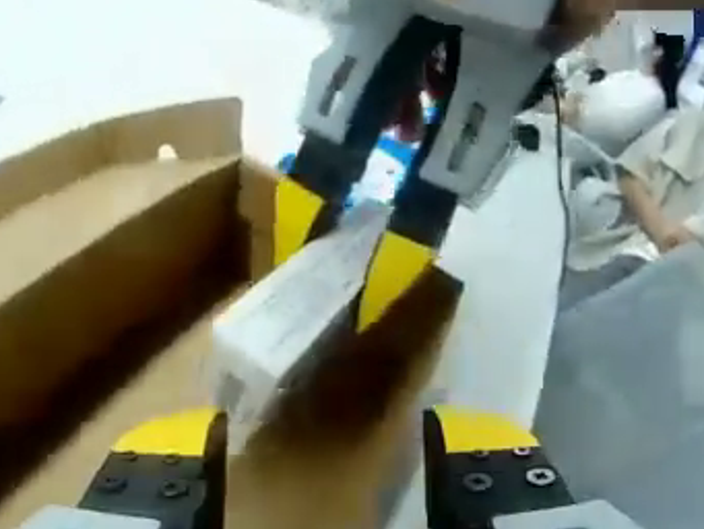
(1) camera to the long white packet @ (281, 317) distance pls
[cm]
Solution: approximately 14.2 centimeters
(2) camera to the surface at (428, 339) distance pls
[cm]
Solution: approximately 22.2 centimeters
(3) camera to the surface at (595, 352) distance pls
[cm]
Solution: approximately 32.2 centimeters
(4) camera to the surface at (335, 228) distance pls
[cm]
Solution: approximately 18.6 centimeters
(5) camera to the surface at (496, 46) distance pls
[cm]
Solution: approximately 13.5 centimeters
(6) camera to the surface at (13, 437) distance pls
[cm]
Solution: approximately 15.8 centimeters
